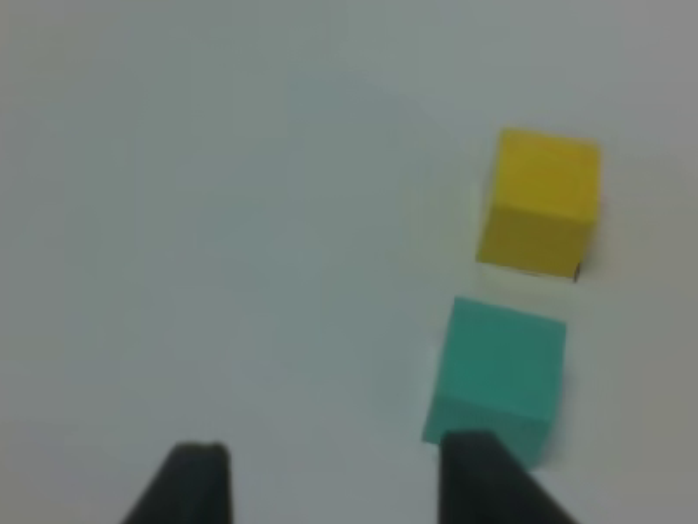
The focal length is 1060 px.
The distance between the lens and pixel (674, 214) is 462 mm.
In the real scene, pixel (510, 194) and pixel (293, 319) are separated by 97 mm, point to point.
The segment joining pixel (507, 91) and pixel (643, 82) has a length of 66 mm.
Relative to the camera, pixel (479, 354) sits at a depth of 371 mm.
